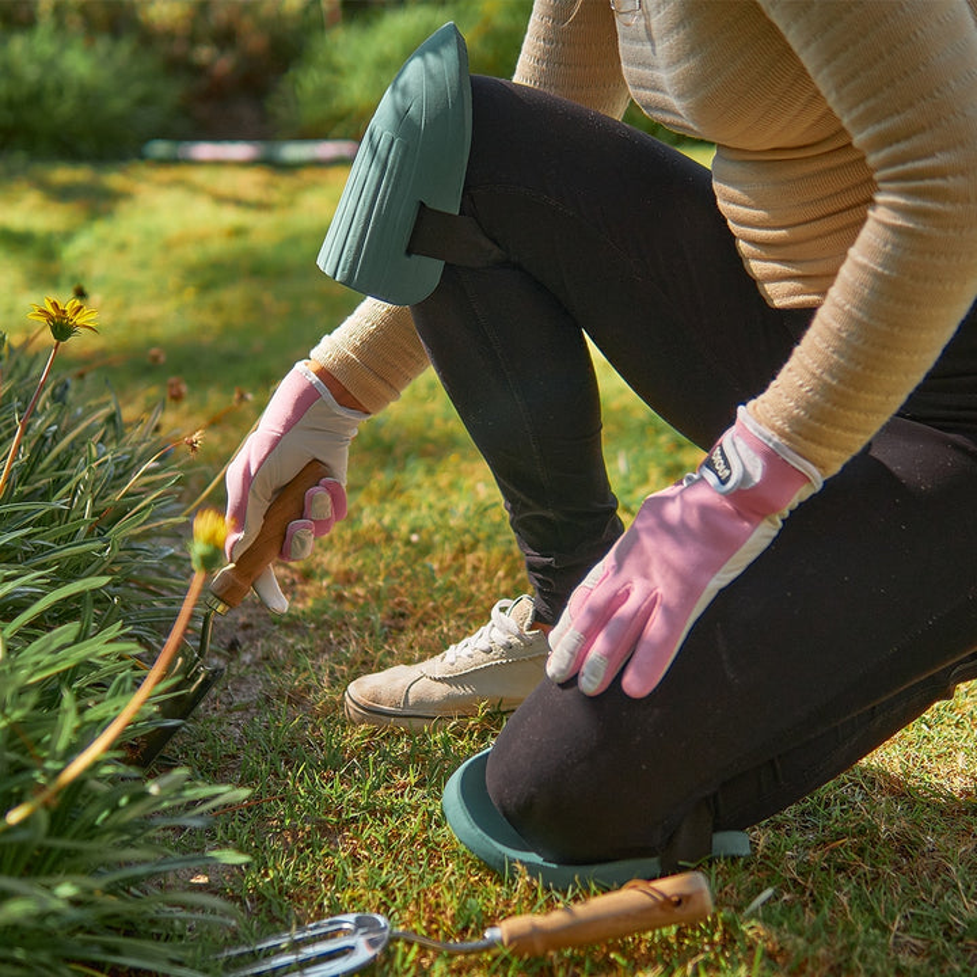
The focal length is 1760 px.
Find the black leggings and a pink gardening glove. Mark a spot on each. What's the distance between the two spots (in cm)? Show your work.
Black leggings: at (690, 367), depth ≈ 114.0 cm
Pink gardening glove: at (677, 562), depth ≈ 101.8 cm
Gap in the image plane ≈ 12.3 cm
Depth gap = 114.0 - 101.8 = 12.2 cm
Straight-line distance = √(gap in the image plane² + depth gap²) = √(12.3² + 12.2²) = 17.3 cm
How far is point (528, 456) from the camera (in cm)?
121.2
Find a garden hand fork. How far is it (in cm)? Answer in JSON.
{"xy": [512, 932], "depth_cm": 99.4}
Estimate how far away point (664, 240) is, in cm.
114.2
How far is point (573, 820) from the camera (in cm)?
105.2
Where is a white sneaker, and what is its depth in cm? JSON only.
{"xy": [457, 676], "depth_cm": 128.6}
